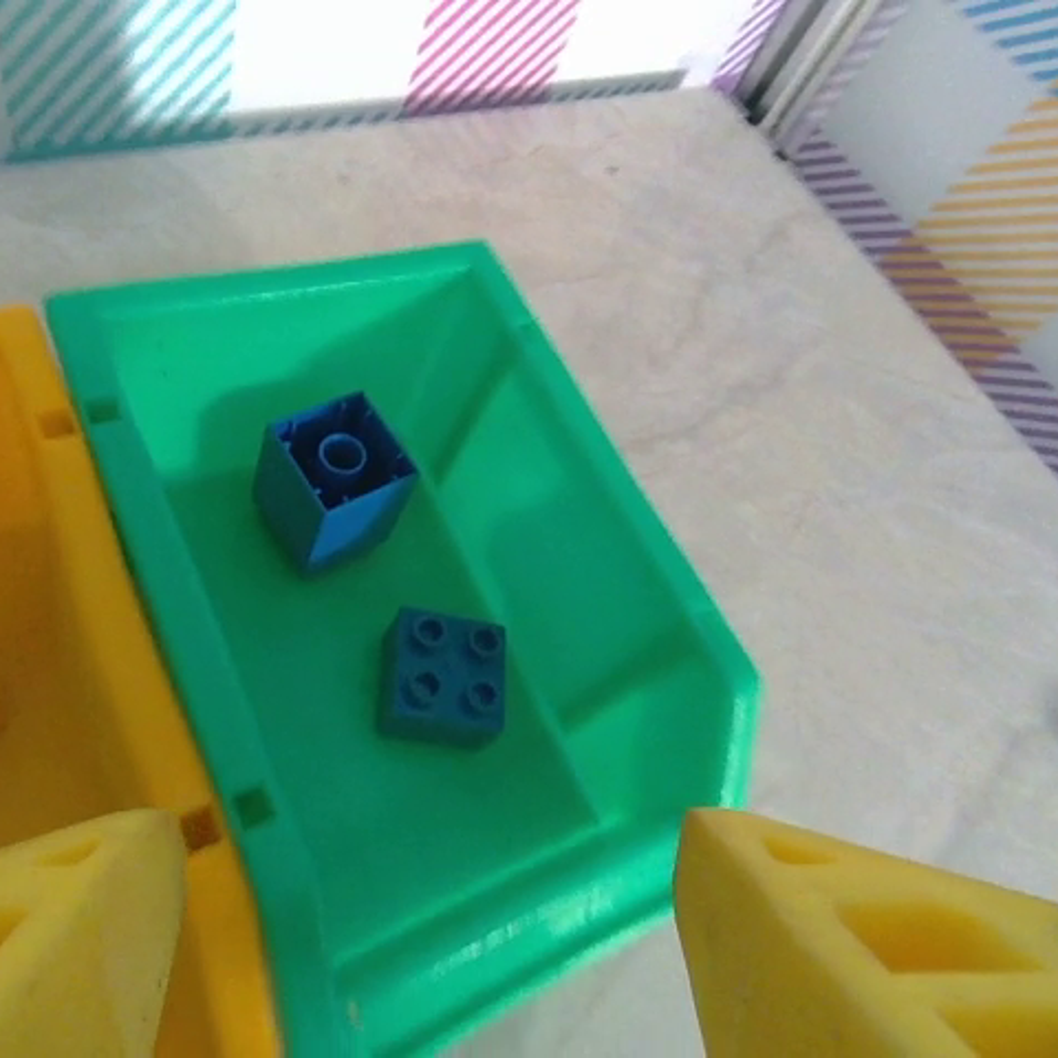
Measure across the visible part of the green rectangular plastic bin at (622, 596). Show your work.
Physical size ≈ 18.1 cm
Edges: (324, 263), (559, 977)
Size in the image = sqrt((559 - 324)^2 + (977 - 263)^2) = 752 px
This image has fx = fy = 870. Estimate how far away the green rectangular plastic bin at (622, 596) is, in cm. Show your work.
Distance = focal length * physical size / size in the image = 870 * 18.1 / 752 = 20.9 cm
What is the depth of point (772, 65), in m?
0.50
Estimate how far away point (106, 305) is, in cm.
19.7
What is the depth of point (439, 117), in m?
0.40
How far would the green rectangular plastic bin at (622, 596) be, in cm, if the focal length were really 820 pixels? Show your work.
Distance = focal length * physical size / size in the image = 820 * 18.1 / 752 = 19.7 cm
